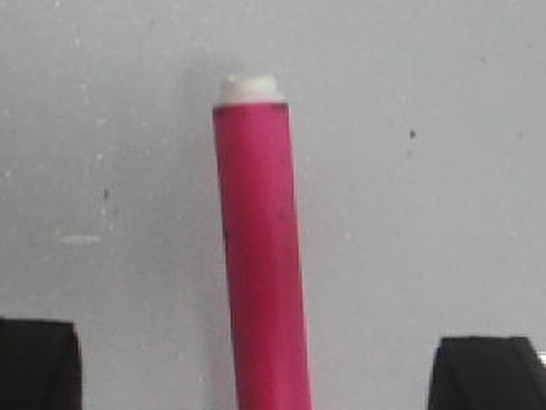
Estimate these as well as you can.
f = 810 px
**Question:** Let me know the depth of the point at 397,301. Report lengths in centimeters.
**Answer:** The point at 397,301 appears at a camera distance of 18.3 cm.

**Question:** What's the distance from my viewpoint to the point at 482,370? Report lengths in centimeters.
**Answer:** The depth of the point at 482,370 is 10.3 cm.

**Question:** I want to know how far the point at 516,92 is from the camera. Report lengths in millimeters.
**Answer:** The distance between the lens and the point at 516,92 is 183 mm.

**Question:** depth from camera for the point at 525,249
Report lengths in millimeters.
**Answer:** The point at 525,249 has a depth from the camera of 184 mm.

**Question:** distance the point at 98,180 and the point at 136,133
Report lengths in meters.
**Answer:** distance from the point at 98,180 to the point at 136,133 is roughly 0.013 m

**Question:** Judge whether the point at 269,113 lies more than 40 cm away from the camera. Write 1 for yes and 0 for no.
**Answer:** 0

